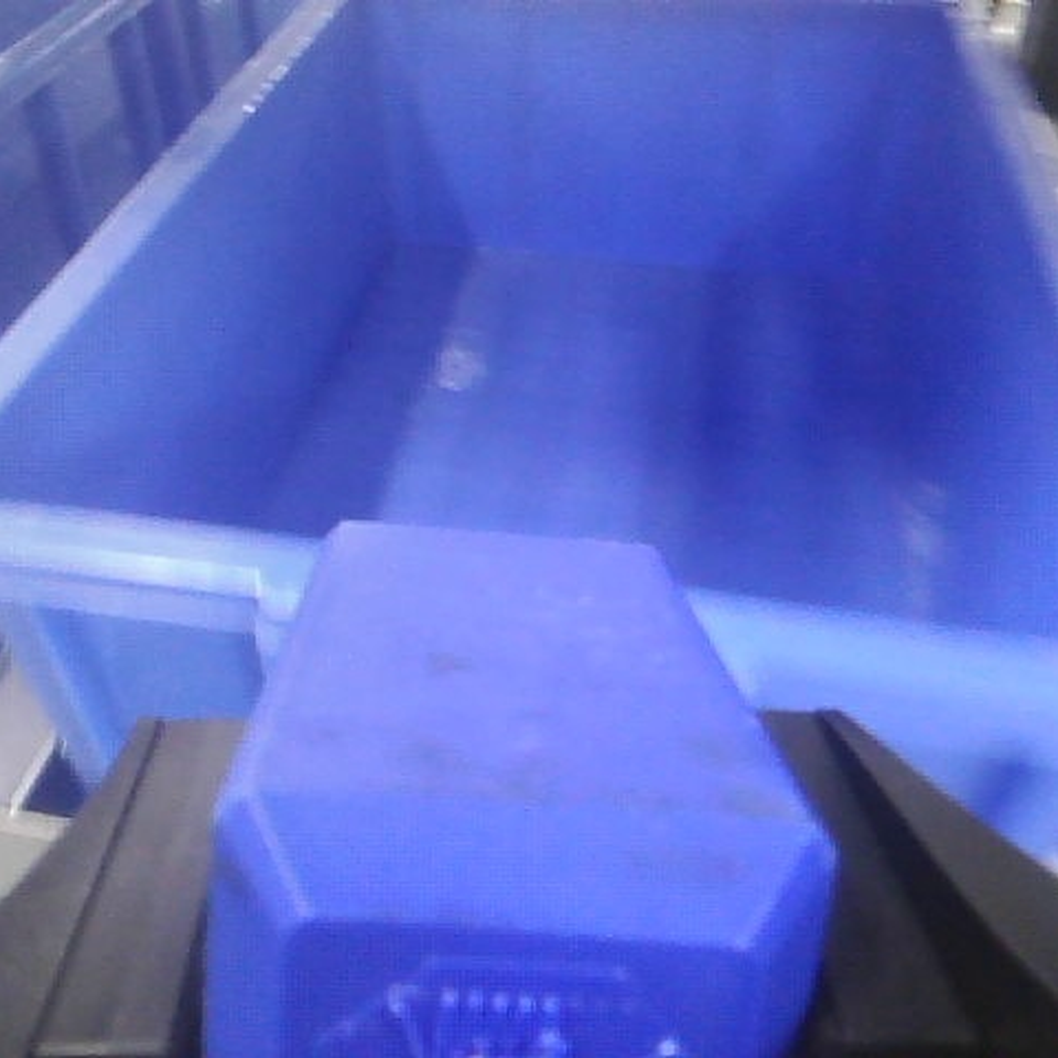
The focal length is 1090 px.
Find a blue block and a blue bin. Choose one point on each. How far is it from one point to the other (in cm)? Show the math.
Blue block: at (516, 827), depth: about 7.0 cm
Blue bin: at (721, 285), depth: about 67.3 cm
Offset in the image plane: about 20.7 cm
Depth offset = 67.3 - 7.0 = 60.3 cm
Distance = sqrt(offset in the image plane^2 + depth offset^2) = sqrt(20.7^2 + 60.3^2) = 63.8 cm
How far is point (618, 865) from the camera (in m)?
0.068
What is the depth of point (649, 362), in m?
0.615
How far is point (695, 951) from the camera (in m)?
0.064
